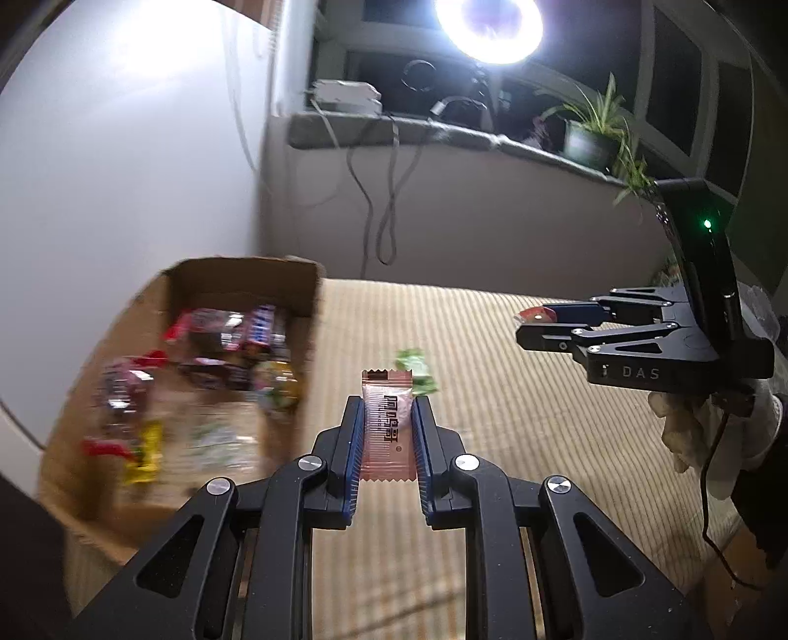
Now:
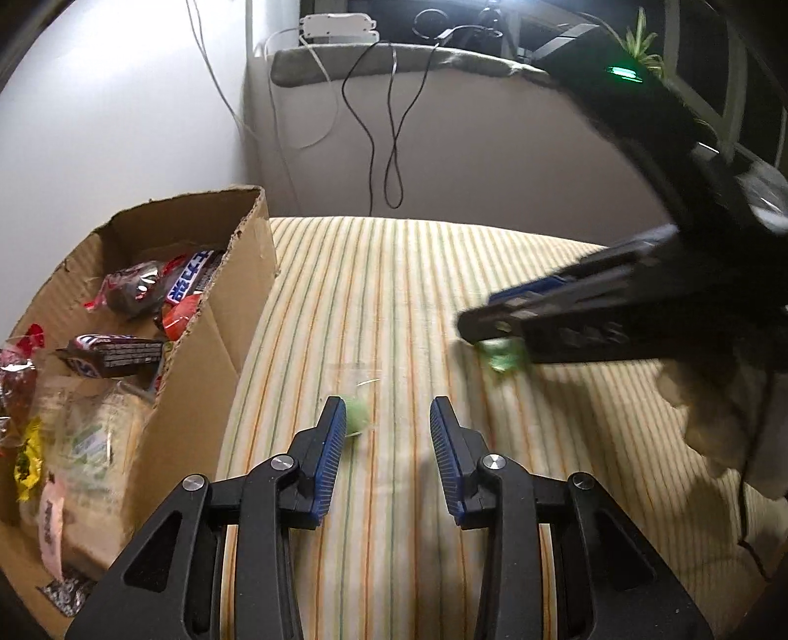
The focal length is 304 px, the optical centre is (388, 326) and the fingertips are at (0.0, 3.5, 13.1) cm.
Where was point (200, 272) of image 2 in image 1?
[273, 322]
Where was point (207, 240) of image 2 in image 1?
[264, 294]
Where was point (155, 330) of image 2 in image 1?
[239, 360]
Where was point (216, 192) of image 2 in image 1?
[282, 261]
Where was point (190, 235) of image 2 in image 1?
[250, 288]
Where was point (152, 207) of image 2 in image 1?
[220, 261]
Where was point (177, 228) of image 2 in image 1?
[240, 282]
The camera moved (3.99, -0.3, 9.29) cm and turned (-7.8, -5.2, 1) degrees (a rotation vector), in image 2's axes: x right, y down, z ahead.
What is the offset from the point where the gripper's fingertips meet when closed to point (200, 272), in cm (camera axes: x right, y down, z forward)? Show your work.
In image 1: (273, 322)
Lens distortion: too large to triangulate
Depth by eye ≈ 16.1 cm
Right of the camera ≈ -11.7 cm
Down from the camera ≈ -3.4 cm
From the fingertips = (right, down, depth) - fingertips = (-11.7, -3.4, 16.1) - (0.0, 3.5, 13.1) = (-11.7, -6.9, 3.0) cm
Would closing now pinch that exact spot? no
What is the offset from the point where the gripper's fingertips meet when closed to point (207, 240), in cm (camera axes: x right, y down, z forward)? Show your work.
In image 1: (264, 294)
Lens distortion: too large to triangulate
Depth by eye ≈ 19.0 cm
Right of the camera ≈ -13.4 cm
Down from the camera ≈ -6.4 cm
From the fingertips = (right, down, depth) - fingertips = (-13.4, -6.4, 19.0) - (0.0, 3.5, 13.1) = (-13.4, -9.9, 5.9) cm
Would closing now pinch that exact spot? no
